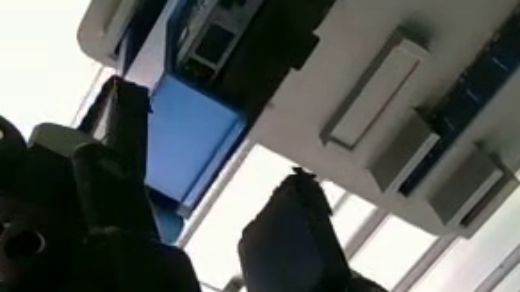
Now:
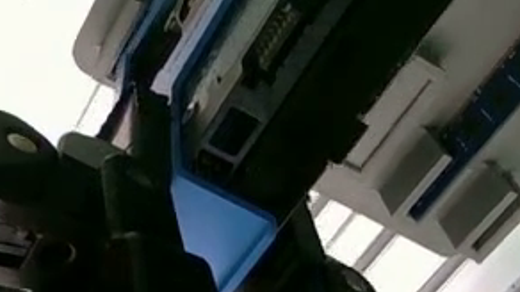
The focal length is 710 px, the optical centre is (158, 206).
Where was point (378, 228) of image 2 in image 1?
[371, 208]
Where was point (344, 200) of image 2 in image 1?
[338, 180]
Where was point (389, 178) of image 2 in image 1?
[380, 158]
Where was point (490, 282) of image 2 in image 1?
[479, 260]
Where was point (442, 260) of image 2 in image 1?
[433, 239]
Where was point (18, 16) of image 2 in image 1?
[25, 3]
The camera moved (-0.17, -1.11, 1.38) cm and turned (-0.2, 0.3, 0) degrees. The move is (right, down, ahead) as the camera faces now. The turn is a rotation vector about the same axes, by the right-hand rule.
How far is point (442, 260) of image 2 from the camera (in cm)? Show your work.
In image 1: (433, 239)
Lens distortion: small
Corrected for the turn = (433, 239) rotated by (0.2, -0.3, 0) degrees = (429, 236)
Disparity in y = 236 - 260 = -24 px
Pixels from centre = 236 - 206 = 30 px
Depth = (focal length · move down - pixels from centre · move ahead) / disparity = (710 · (-1.11) - 30 · 1.38) / (-24) = (-788.1 - 41.4) / (-24) = -829.5 / (-24) = 34.6 cm
